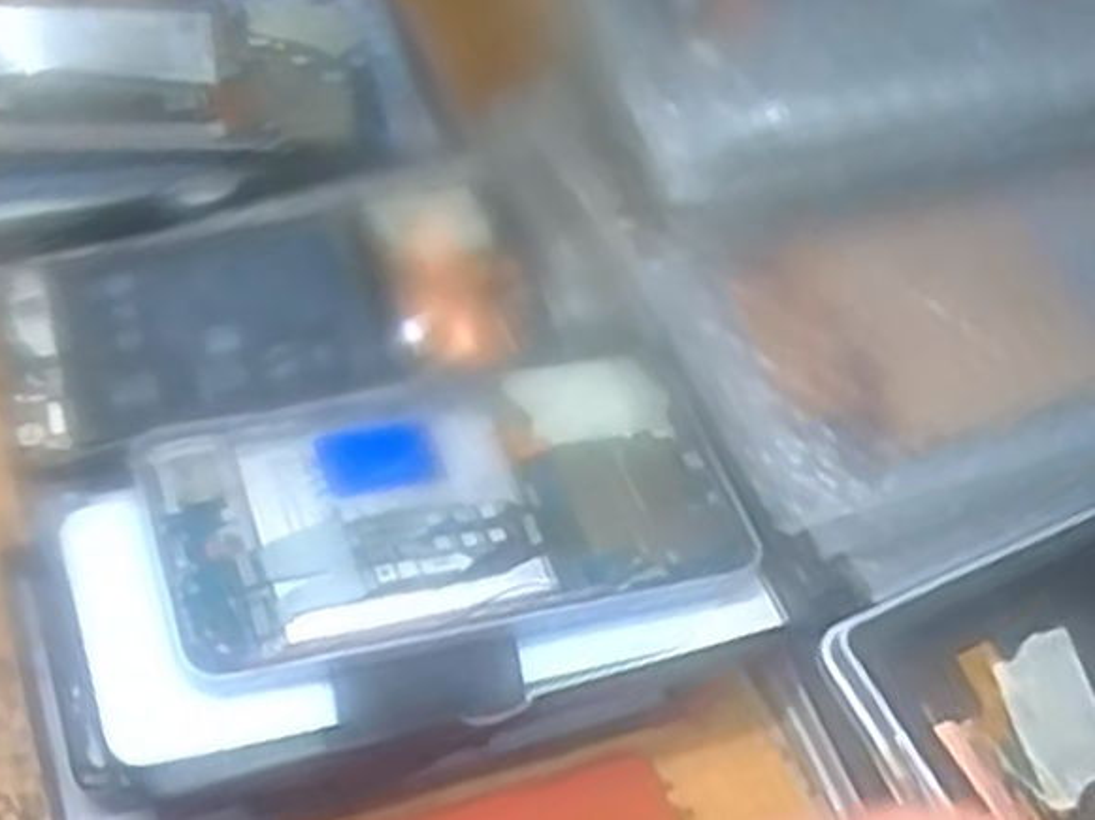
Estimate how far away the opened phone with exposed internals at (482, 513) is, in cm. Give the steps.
Opposite edges: (162, 576), (711, 462)
Actual span: about 14.9 cm
Apparent span = sqrt((711 - 162)^2 + (576 - 462)^2) = 561 px
Focal length: about 1470 px
Distance = focal length * actual span / apparent span = 1470 * 14.9 / 561 = 39.0 cm
